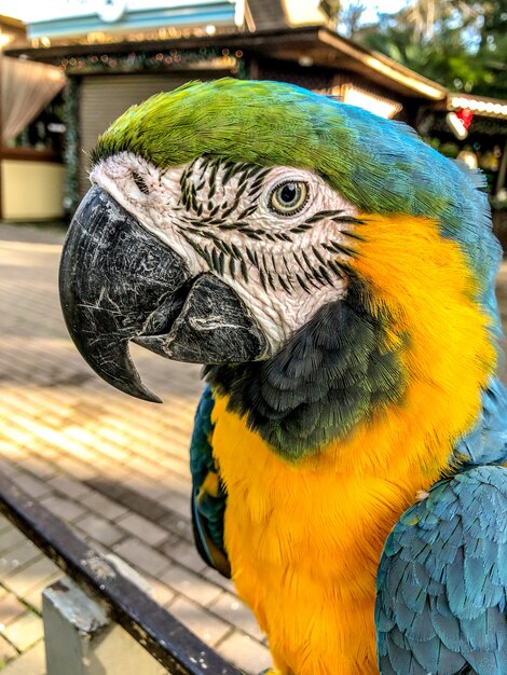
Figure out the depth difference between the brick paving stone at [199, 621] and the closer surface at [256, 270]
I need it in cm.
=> About 84.0 centimeters
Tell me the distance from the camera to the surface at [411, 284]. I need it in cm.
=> About 93.4 centimeters
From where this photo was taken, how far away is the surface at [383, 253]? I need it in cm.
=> About 93.0 centimeters
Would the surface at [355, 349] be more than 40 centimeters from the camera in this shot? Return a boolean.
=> True
